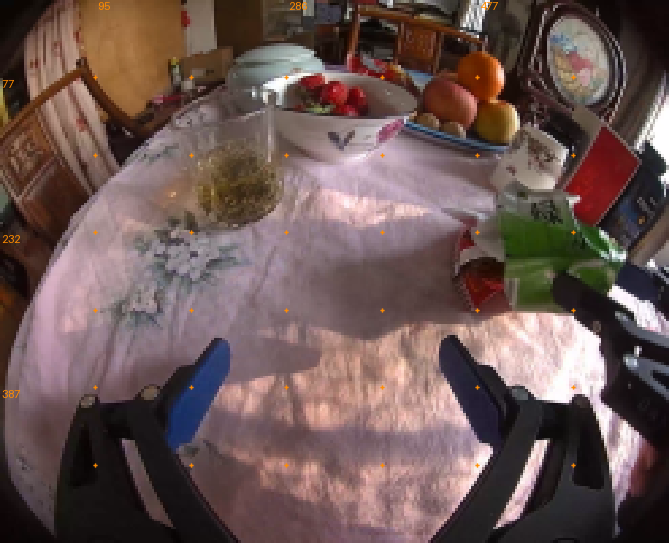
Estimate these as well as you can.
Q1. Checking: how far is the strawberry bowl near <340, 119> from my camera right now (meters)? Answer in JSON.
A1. {"value_m": 0.166}

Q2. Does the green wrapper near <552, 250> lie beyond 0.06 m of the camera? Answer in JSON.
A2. {"value": true}

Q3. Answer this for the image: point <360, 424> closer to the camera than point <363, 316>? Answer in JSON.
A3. {"value": true}

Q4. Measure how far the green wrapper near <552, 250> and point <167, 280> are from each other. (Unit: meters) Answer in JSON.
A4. {"value_m": 0.227}

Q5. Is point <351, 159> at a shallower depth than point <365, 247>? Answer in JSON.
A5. {"value": false}

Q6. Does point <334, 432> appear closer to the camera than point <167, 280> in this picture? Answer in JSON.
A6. {"value": true}

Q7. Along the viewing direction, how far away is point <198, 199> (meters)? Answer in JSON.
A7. {"value_m": 0.155}

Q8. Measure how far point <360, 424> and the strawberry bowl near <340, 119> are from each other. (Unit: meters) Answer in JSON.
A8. {"value_m": 0.195}

